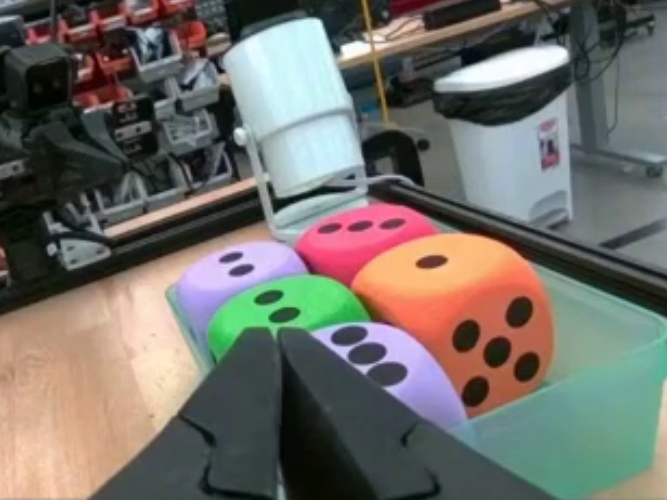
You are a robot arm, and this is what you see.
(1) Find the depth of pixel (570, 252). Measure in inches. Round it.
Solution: Approximately 20 inches.
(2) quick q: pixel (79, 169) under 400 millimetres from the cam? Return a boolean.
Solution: false
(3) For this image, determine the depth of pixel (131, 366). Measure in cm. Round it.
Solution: 52 centimetres, roughly.
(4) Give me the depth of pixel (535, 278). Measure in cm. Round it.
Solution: It's 38 centimetres away.
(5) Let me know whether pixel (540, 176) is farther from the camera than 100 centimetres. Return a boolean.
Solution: true
